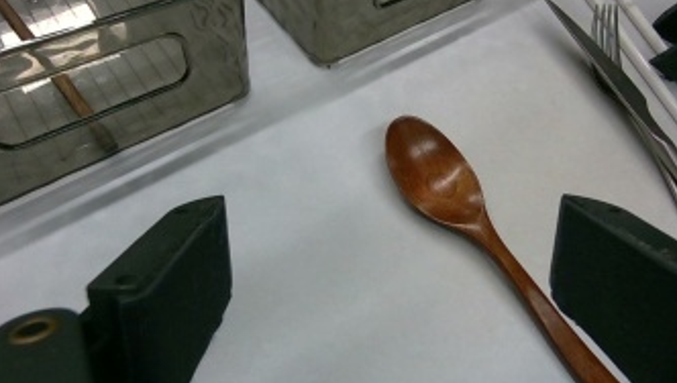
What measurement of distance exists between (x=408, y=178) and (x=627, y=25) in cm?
23.7

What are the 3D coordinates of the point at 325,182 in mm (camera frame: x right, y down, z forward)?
(-7, -5, 231)

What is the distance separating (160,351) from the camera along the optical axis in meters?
0.068

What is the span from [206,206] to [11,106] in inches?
7.99

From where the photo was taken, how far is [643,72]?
29.6 cm

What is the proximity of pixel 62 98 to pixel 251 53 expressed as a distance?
0.104 metres

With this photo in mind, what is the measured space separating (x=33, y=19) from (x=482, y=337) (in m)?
0.301

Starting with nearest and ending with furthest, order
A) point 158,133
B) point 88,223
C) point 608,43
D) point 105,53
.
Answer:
point 105,53 < point 88,223 < point 158,133 < point 608,43

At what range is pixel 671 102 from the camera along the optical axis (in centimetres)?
28.4

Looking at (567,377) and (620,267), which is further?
(567,377)

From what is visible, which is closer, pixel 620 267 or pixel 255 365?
pixel 620 267

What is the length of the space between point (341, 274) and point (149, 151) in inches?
4.58

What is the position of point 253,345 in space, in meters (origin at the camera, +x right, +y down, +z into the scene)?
(-0.036, 0.066, 0.190)

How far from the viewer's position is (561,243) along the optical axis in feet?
0.297

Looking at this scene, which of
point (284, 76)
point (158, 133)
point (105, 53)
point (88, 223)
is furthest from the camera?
point (284, 76)

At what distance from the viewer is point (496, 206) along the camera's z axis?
0.234 m

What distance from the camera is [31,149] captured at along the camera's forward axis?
19.2 centimetres

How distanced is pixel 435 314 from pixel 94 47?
18.0 centimetres

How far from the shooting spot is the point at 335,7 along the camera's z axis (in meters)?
0.232

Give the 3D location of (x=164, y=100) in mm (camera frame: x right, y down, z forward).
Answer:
(-83, -44, 215)

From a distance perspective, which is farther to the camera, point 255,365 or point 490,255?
point 490,255

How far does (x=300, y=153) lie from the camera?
238 millimetres

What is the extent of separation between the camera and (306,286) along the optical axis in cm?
20.4
